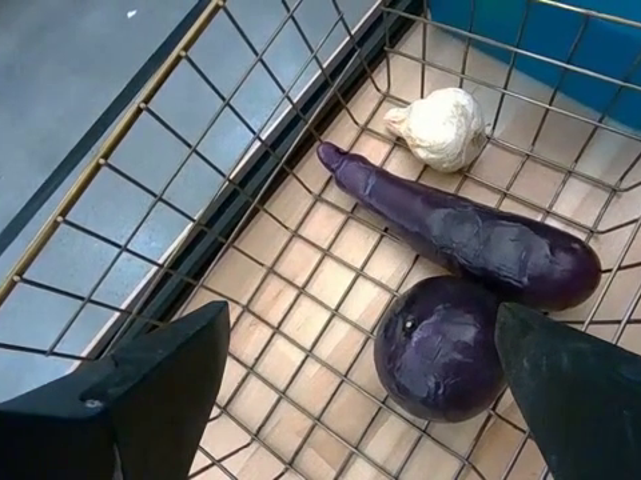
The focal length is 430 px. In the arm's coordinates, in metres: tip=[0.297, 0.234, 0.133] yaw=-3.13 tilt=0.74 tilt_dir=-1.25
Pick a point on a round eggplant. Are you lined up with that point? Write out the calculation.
Round eggplant: pixel (438, 348)
Going straight down, the gripper lands at: (407, 353)
Error right in the image ≈ 0.014 m
Error up in the image ≈ 0.001 m
Image right, in the arm's axes = (cos(yaw), sin(yaw)) = (cos(-3.13), sin(-3.13)) = (-1.000, -0.012)
Image up, in the arm's axes = (-sin(yaw), cos(yaw)) = (0.012, -1.000)
Move = error right · image right + error up · image up = 0.014 · (-1.000, -0.012) + 0.001 · (0.012, -1.000) = (-0.014, -0.001) m
New position = tip + move = (0.297, 0.234) + (-0.014, -0.001) = (0.283, 0.233) m
Length of the move = √((-0.014)² + (-0.001)²) = 0.014 m
Lined up (within 0.02 m)? 0.014 < 0.02, so yes
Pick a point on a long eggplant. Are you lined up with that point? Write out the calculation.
Long eggplant: pixel (472, 232)
Going straight down, the gripper lands at: (407, 353)
Error right in the image ≈ 0.035 m
Error up in the image ≈ 0.059 m
Image right, in the arm's axes = (cos(yaw), sin(yaw)) = (cos(-3.13), sin(-3.13)) = (-1.000, -0.012)
Image up, in the arm's axes = (-sin(yaw), cos(yaw)) = (0.012, -1.000)
Move = error right · image right + error up · image up = 0.035 · (-1.000, -0.012) + 0.059 · (0.012, -1.000) = (-0.034, -0.059) m
New position = tip + move = (0.297, 0.234) + (-0.034, -0.059) = (0.263, 0.175) m
Length of the move = √((-0.034)² + (-0.059)²) = 0.068 m
Lined up (within 0.02 m)? 0.068 ≥ 0.02, so no
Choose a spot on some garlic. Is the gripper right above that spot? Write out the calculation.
Garlic: pixel (444, 127)
Going straight down, the gripper lands at: (407, 353)
Error right in the image ≈ 0.026 m
Error up in the image ≈ 0.120 m
Image right, in the arm's axes = (cos(yaw), sin(yaw)) = (cos(-3.13), sin(-3.13)) = (-1.000, -0.012)
Image up, in the arm's axes = (-sin(yaw), cos(yaw)) = (0.012, -1.000)
Move = error right · image right + error up · image up = 0.026 · (-1.000, -0.012) + 0.120 · (0.012, -1.000) = (-0.025, -0.120) m
New position = tip + move = (0.297, 0.234) + (-0.025, -0.120) = (0.272, 0.114) m
Length of the move = √((-0.025)² + (-0.120)²) = 0.123 m
Lined up (within 0.02 m)? 0.123 ≥ 0.02, so no
